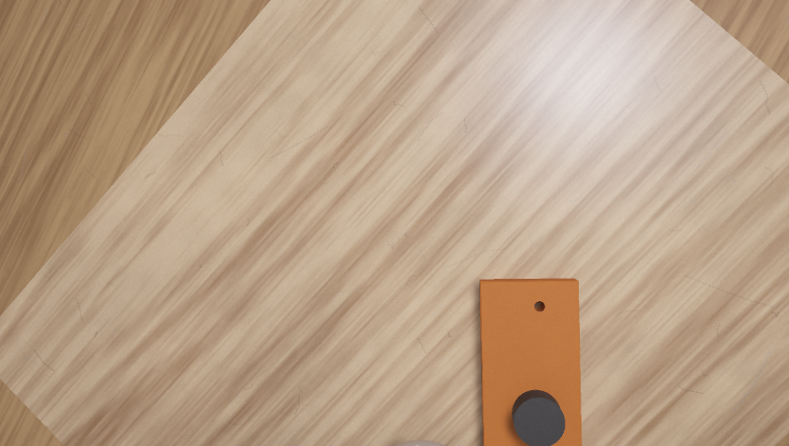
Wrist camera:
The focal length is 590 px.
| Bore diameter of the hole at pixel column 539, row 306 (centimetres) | 0.5 |
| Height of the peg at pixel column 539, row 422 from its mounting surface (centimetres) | 1.3 |
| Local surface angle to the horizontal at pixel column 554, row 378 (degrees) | 0 |
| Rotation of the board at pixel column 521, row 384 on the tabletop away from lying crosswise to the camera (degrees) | 89 |
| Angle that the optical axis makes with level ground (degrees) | 83 |
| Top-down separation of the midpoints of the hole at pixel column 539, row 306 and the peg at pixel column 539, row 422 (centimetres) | 5.4 |
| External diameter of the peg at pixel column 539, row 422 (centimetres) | 2.4 |
